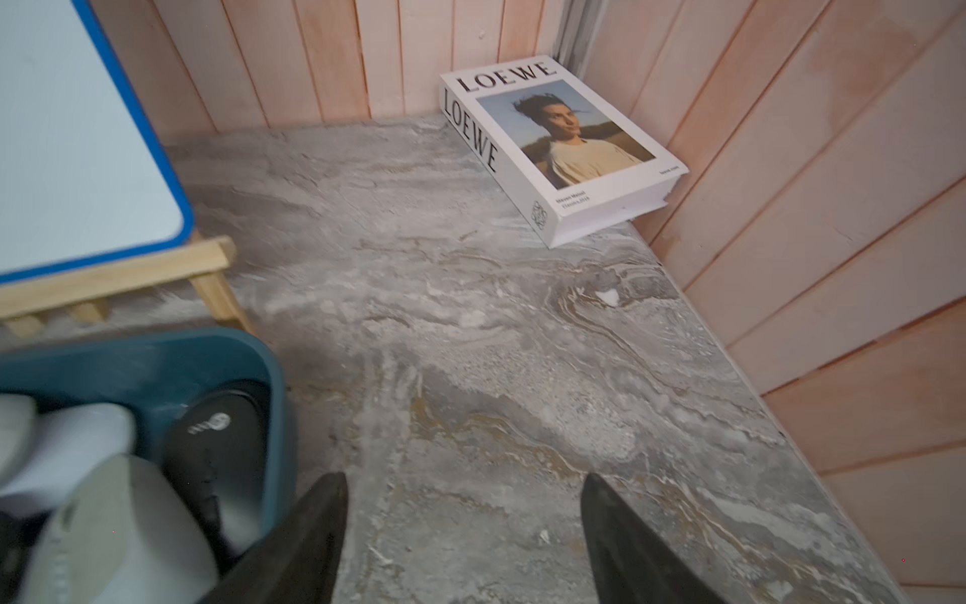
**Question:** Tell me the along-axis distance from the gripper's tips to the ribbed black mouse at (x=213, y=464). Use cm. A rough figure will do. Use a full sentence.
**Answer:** In the pointing direction, the distance still to close between the jaws and the ribbed black mouse at (x=213, y=464) is 8 centimeters.

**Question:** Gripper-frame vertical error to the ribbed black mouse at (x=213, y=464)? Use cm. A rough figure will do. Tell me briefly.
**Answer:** You'd move 9 centimeters down.

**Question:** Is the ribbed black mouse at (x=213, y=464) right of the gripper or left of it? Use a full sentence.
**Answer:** Relative to the gripper, the ribbed black mouse at (x=213, y=464) is on the left.

